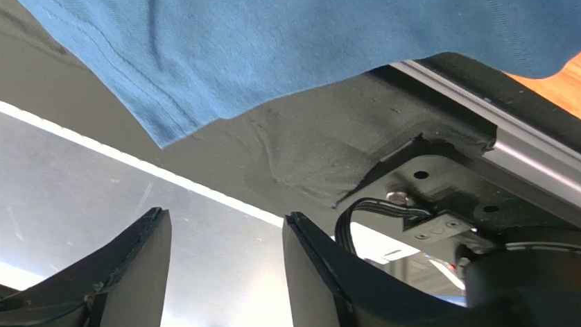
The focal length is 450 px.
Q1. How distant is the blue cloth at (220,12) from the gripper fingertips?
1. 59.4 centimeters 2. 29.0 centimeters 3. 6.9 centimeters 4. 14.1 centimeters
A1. 3

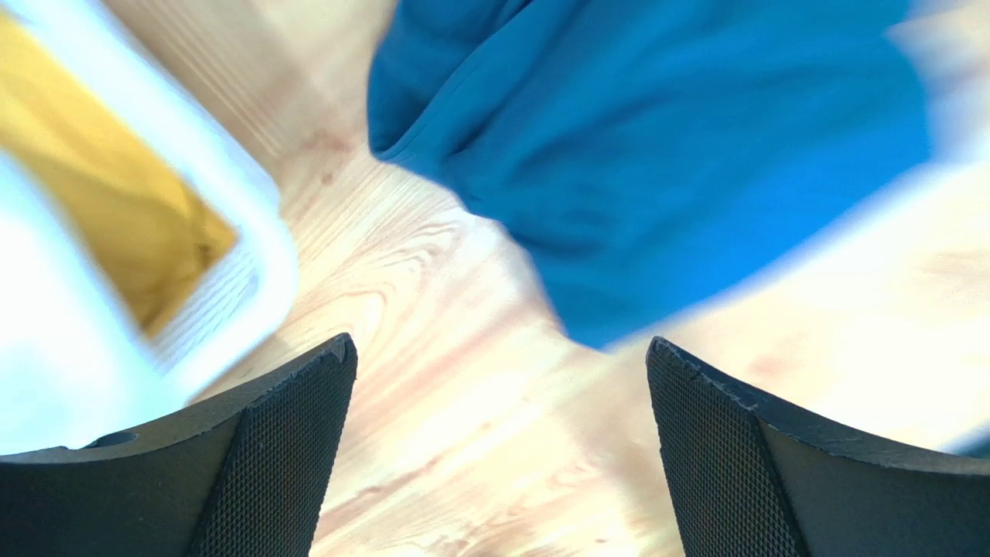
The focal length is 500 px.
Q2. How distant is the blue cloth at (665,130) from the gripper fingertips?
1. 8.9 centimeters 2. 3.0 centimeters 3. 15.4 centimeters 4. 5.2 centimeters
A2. 3

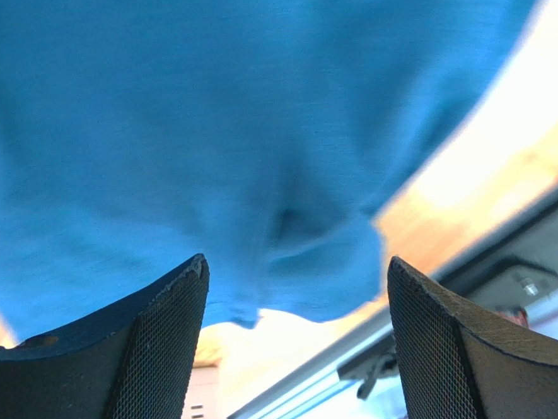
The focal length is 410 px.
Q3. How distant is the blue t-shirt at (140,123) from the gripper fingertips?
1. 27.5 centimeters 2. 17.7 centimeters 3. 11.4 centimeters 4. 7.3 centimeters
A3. 4

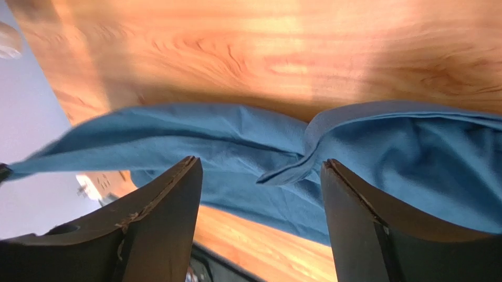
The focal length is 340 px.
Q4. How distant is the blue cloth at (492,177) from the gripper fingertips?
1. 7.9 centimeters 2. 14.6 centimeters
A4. 2

